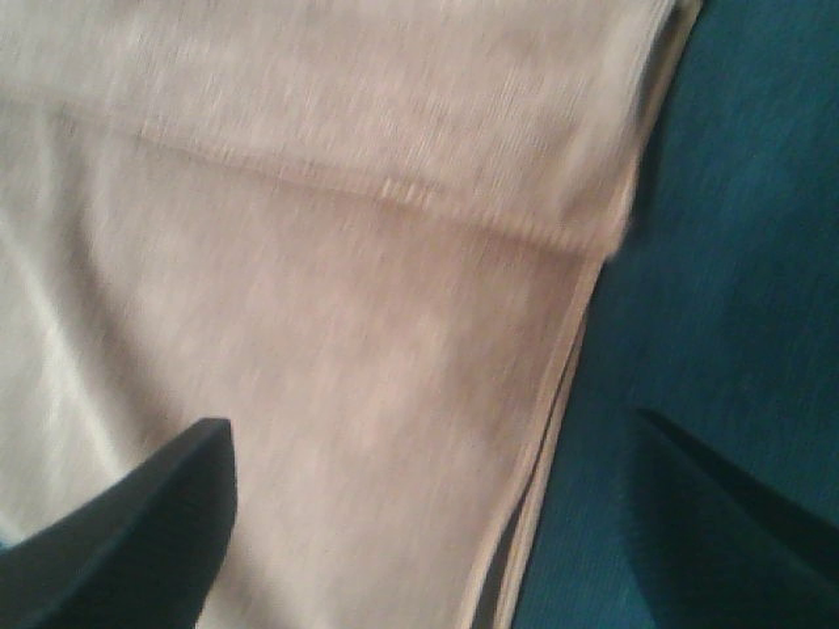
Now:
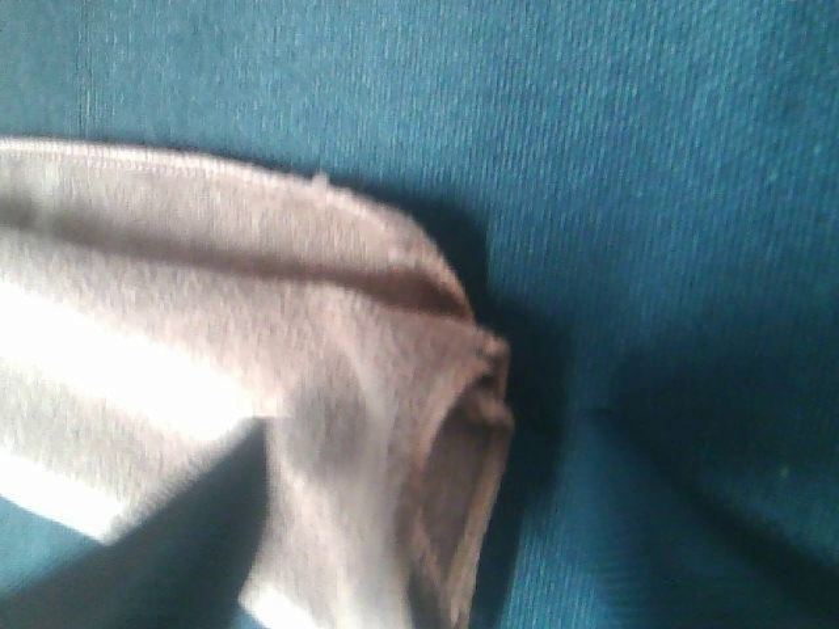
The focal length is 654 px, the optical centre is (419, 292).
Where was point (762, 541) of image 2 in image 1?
on the gripper
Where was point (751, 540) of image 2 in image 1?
on the gripper
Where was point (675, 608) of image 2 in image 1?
on the gripper
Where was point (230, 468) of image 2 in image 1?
on the gripper
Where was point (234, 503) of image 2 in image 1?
on the gripper
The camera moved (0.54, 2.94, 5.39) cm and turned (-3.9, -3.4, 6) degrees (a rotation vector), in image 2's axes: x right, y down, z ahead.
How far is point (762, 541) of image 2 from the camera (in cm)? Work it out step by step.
Match in image 1: it moves with the camera, so can't triangulate
Depth by eye ≈ 7.6 cm
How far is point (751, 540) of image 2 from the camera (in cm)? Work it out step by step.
Match in image 1: it moves with the camera, so can't triangulate
Depth by eye ≈ 7.6 cm
